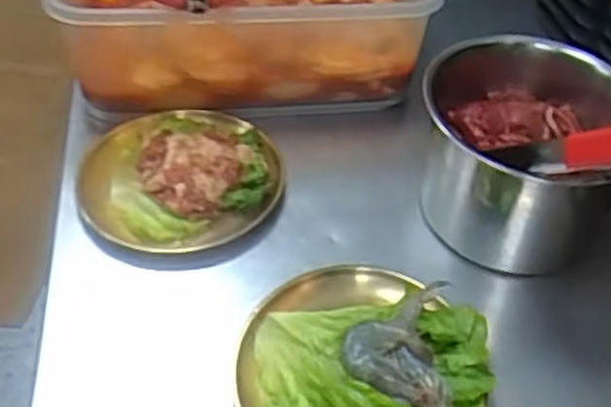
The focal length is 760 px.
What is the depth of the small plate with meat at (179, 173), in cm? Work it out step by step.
Edge pixels: (76, 182), (284, 182)
Real span ≈ 17.5 cm
Apparent span = 284 − 76 = 208 px
Depth = focal length × real span ÷ apparent span = 760 × 17.5 ÷ 208 = 63.9 cm
